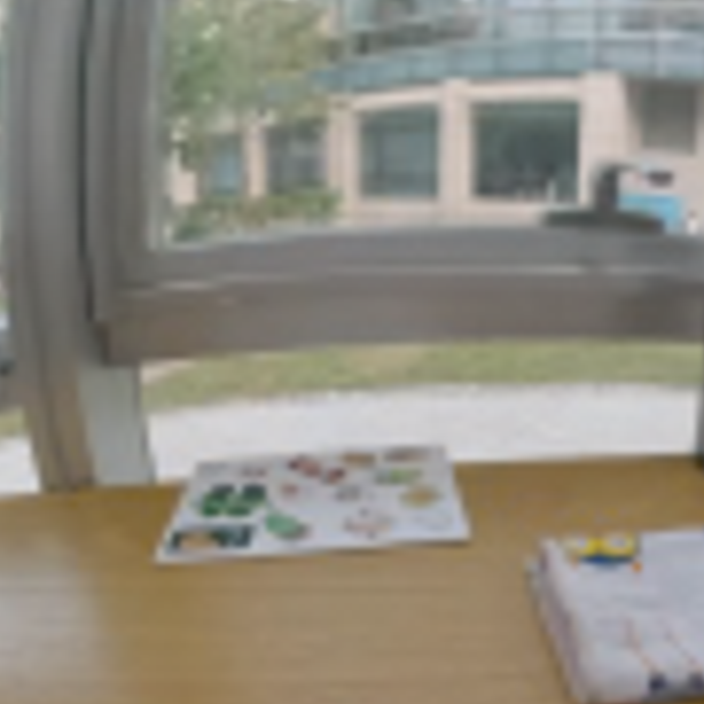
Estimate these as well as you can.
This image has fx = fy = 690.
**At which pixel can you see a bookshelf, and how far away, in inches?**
I can't answer that: there isn't a bookshelf in the photo.

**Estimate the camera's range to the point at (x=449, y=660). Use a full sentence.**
The scene depth at the point at (x=449, y=660) is 12.4 in.

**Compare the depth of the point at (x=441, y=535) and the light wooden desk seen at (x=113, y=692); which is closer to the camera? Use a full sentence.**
From the camera's viewpoint, the closer of the point at (x=441, y=535) and the light wooden desk seen at (x=113, y=692) is the light wooden desk seen at (x=113, y=692).

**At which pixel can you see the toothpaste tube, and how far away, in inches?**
I don't see a toothpaste tube.

